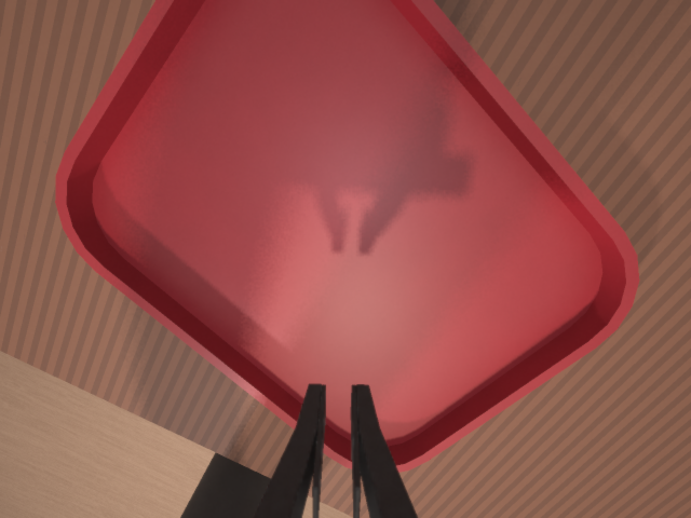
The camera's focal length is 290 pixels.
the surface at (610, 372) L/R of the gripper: right
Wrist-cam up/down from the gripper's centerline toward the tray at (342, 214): up
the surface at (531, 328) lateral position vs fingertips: 127 mm to the right
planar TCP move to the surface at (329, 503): 10 mm to the left, 194 mm down
